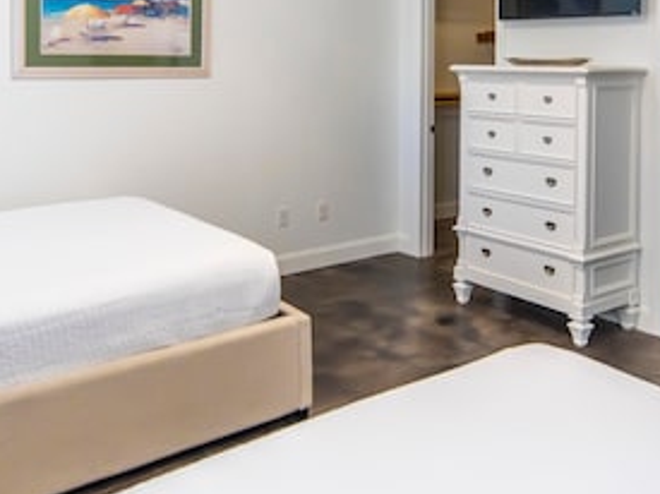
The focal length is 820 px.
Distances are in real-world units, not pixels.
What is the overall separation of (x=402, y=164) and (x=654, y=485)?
13.5ft

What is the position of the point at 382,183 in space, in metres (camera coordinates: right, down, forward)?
(0.35, -0.43, 5.42)

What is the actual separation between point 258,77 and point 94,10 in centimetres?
102

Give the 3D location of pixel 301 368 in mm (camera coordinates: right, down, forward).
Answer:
(-101, 423, 2975)

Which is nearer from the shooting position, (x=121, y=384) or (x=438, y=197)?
(x=121, y=384)

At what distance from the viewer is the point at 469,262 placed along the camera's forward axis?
439cm

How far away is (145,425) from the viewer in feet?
8.55

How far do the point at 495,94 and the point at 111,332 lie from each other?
2.38m

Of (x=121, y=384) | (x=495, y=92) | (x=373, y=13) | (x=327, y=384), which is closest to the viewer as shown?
(x=121, y=384)

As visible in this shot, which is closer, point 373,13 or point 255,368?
point 255,368

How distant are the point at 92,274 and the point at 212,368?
490 millimetres

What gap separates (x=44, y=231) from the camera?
3.27 metres

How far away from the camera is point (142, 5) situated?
13.8 feet

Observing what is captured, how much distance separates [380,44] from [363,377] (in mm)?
2550

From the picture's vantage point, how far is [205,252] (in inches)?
114

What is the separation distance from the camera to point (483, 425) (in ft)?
5.42

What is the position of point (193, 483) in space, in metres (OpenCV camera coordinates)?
(-0.23, 0.40, 1.45)

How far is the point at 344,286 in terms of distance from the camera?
187 inches

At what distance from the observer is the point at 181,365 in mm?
2650

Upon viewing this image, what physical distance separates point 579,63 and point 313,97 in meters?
1.67

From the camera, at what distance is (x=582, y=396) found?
1.78 m

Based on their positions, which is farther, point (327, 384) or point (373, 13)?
point (373, 13)

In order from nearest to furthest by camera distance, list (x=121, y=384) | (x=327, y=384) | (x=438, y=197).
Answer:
1. (x=121, y=384)
2. (x=327, y=384)
3. (x=438, y=197)
